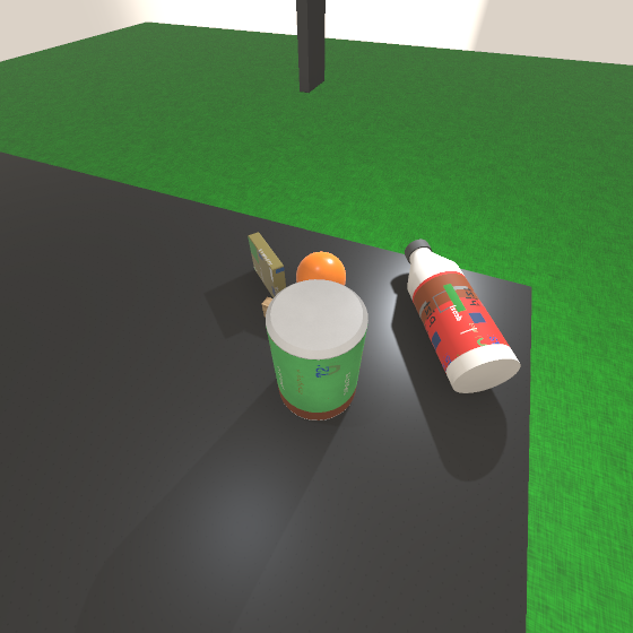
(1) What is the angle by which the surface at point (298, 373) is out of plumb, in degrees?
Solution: 0
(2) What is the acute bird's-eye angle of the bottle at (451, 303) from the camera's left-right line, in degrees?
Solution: 81
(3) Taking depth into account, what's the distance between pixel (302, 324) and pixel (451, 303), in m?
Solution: 0.16
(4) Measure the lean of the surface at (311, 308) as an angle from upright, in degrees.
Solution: 90
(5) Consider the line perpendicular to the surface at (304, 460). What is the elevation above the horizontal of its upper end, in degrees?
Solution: 90
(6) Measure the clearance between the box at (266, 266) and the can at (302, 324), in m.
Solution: 0.08
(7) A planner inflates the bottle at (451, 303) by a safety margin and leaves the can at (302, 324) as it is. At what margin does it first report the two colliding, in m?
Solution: 0.08
